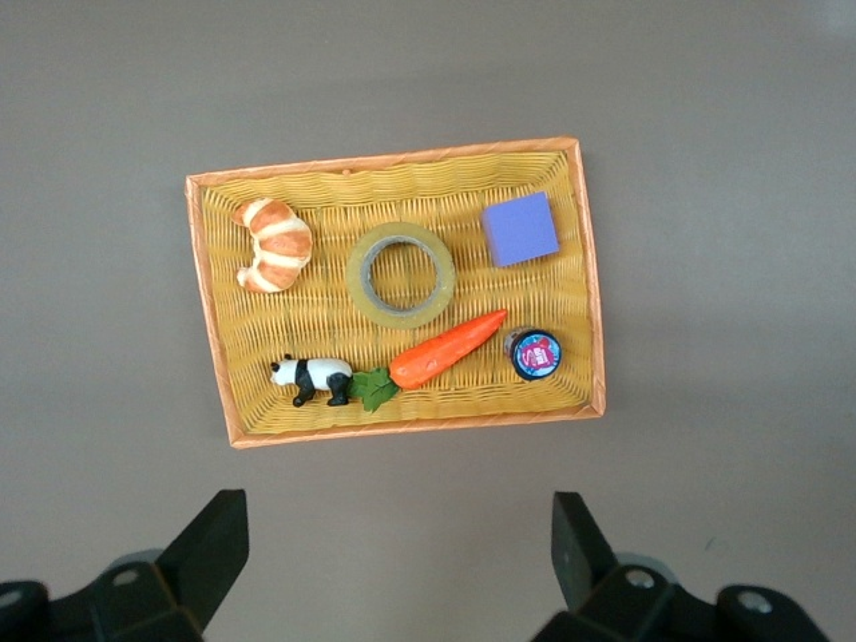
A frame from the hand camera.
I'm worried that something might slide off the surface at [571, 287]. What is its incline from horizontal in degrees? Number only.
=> 65
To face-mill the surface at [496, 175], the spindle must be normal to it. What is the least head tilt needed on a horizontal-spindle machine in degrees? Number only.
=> 25
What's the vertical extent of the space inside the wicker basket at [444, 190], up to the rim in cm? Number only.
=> 6.2
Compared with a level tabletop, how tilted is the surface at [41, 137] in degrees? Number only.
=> 0
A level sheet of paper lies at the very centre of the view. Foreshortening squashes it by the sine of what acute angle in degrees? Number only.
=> 85
